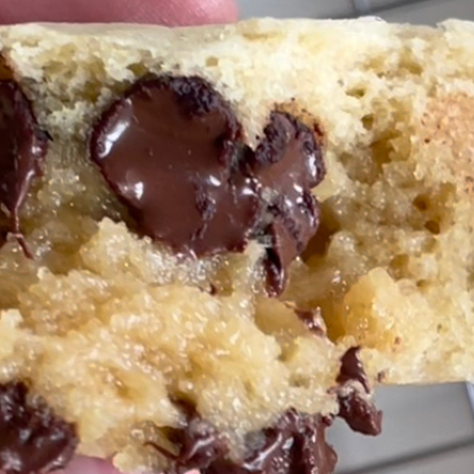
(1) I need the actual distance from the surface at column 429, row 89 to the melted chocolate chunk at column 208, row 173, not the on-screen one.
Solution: 2.6 cm.
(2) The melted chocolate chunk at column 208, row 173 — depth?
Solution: 18.2 cm.
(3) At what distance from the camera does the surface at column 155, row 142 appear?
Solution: 18.1 cm.
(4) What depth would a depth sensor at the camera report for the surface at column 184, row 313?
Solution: 18.1 cm.
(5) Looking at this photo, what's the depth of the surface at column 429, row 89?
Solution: 19.2 cm.
